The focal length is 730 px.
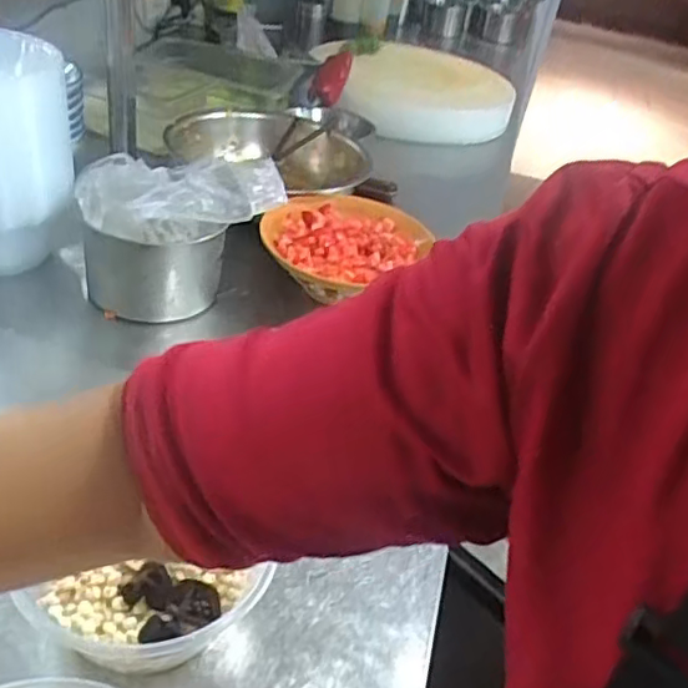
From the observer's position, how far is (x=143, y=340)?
75.9 centimetres

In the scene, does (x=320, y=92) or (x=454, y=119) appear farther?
(x=454, y=119)

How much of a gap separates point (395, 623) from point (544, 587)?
1.031 ft

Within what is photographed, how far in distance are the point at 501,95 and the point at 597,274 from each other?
134.4 cm

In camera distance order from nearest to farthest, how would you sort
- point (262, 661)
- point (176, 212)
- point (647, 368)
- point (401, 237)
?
1. point (647, 368)
2. point (262, 661)
3. point (176, 212)
4. point (401, 237)

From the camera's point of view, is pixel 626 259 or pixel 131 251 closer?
pixel 626 259

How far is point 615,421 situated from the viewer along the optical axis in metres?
0.222

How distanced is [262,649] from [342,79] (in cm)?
104.0

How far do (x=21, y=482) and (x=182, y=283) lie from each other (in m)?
0.459

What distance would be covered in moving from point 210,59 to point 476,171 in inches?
20.84

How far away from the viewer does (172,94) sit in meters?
1.086

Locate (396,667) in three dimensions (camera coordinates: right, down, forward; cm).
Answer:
(3.6, 22.0, 49.9)

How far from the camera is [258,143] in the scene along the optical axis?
107.4 cm

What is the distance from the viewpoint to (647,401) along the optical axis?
21.7 centimetres

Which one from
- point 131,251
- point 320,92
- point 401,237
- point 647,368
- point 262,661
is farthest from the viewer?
point 320,92

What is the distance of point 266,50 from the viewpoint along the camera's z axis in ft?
4.597

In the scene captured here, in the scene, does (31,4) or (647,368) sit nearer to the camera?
(647,368)

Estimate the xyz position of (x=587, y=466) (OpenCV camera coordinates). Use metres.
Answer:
(0.075, 0.038, 0.226)

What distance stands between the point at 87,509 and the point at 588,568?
0.675ft

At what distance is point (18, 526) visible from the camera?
11.97 inches

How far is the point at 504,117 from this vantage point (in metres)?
1.435

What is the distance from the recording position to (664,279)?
8.57 inches

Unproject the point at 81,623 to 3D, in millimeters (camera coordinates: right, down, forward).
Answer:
(-163, 174, 456)
